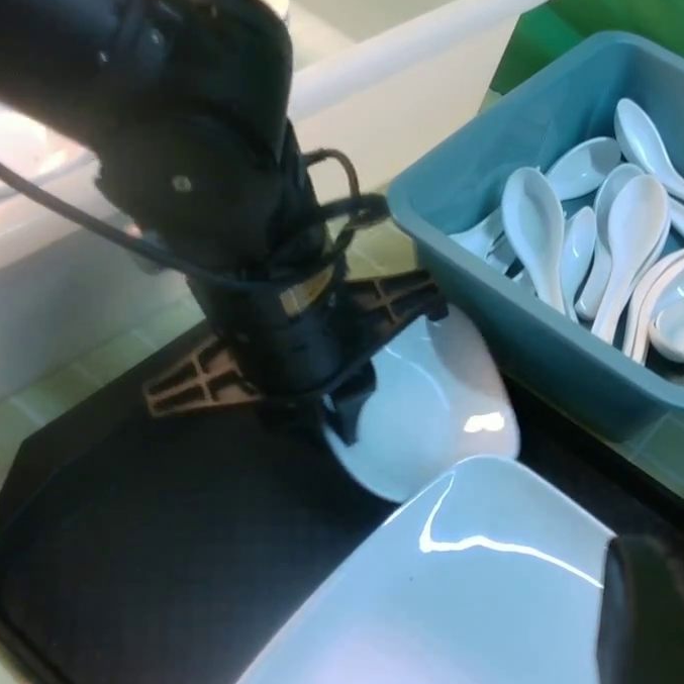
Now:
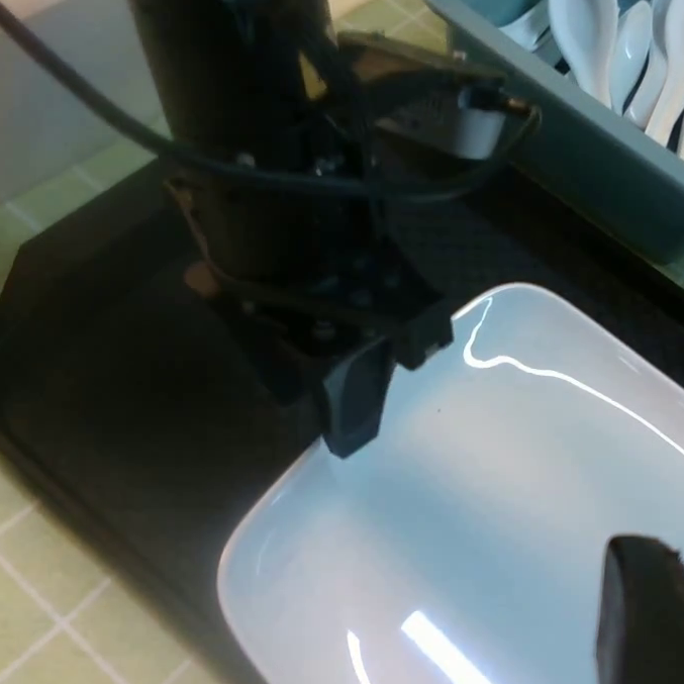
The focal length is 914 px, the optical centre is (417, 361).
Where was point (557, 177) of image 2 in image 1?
[516, 364]
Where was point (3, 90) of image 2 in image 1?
[16, 303]
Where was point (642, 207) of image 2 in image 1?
[592, 392]
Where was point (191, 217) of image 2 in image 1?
moved
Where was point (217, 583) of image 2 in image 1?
out of view
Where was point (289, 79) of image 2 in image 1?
moved
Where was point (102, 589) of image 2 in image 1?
out of view
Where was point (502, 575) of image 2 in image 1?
out of view
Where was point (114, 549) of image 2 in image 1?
out of view
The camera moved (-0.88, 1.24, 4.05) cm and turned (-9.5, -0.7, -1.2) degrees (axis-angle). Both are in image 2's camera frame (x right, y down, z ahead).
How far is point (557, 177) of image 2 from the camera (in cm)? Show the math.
In image 1: (516, 364)
Lens distortion: small
Corrected for the turn = (516, 364) rotated by (9.5, 0.7, 1.2) degrees = (530, 213)
Parallax in y = 213 - 177 = 36 px
Pixels from centre = 213 - 361 = -148 px
Depth = (focal length * move down - pixels from centre * move ahead) / parallax = (914 * 1.24 - (-148) * 4.05) / 36 = (1133.36 - (-599.4)) / 36 = 1732.76 / 36 = 48.1 cm
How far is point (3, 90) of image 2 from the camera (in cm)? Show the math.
In image 1: (16, 303)
Lens distortion: small
Corrected for the turn = (16, 303) rotated by (9.5, 0.7, 1.2) degrees = (22, 140)
Parallax in y = 140 - 90 = 50 px
Pixels from centre = 140 - 361 = -221 px
Depth = (focal length * move down - pixels from centre * move ahead) / parallax = (914 * 1.24 - (-221) * 4.05) / 50 = (1133.36 - (-895.05)) / 50 = 2028.41 / 50 = 40.6 cm
